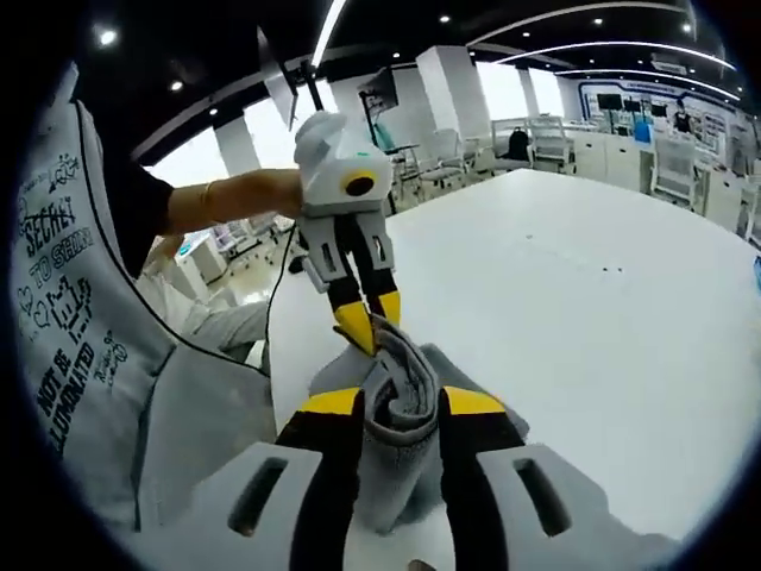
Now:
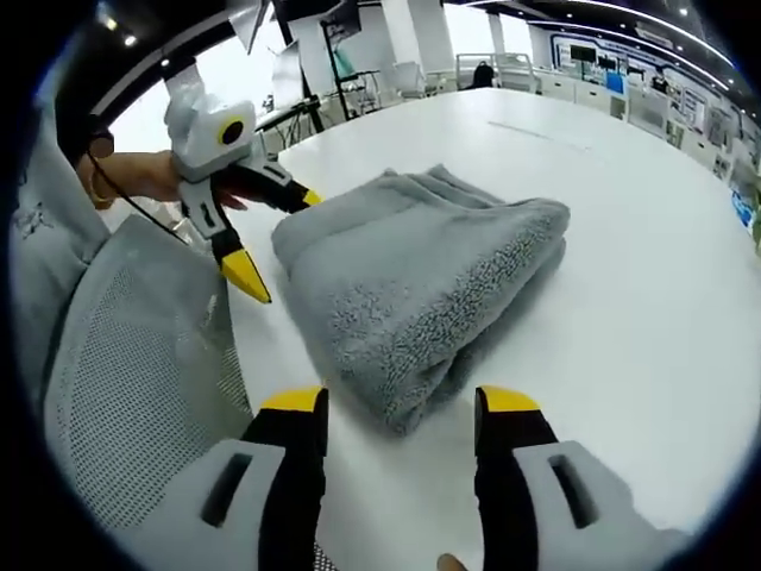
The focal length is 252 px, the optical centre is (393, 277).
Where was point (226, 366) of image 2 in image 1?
hidden
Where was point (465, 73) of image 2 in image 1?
[501, 139]
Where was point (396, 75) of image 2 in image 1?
[436, 142]
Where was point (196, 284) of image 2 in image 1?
[253, 404]
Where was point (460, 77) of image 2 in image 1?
[497, 145]
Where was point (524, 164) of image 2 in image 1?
[540, 313]
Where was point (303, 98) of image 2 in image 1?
hidden
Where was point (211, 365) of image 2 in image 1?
hidden
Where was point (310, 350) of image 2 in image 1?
hidden
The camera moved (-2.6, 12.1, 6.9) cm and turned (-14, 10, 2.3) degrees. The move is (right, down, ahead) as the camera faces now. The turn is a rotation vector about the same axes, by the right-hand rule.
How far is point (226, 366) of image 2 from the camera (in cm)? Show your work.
In image 1: hidden, so can't triangulate
Depth by eye ≈ 17.8 cm
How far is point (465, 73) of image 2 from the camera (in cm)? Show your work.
In image 1: (501, 139)
Lens distortion: too large to triangulate
Depth by eye ≈ 214.8 cm
